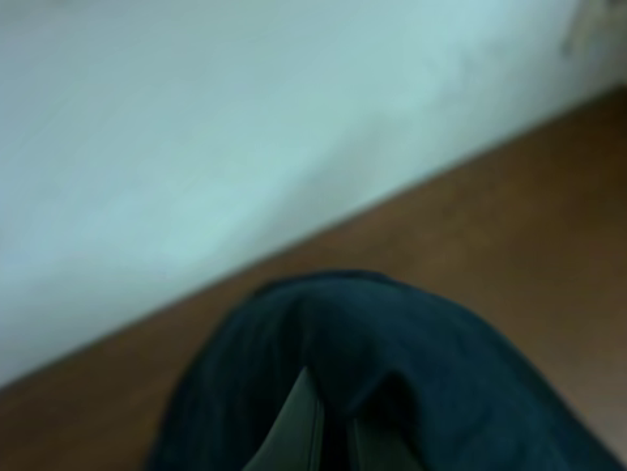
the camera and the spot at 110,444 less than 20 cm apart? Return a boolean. false
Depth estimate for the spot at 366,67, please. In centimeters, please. roughly 43.9 cm
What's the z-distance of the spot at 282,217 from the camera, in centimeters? roughly 54.6 cm
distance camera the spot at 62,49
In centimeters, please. roughly 30.3 cm
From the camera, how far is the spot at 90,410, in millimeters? roughly 490 mm
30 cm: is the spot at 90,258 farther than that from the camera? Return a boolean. true
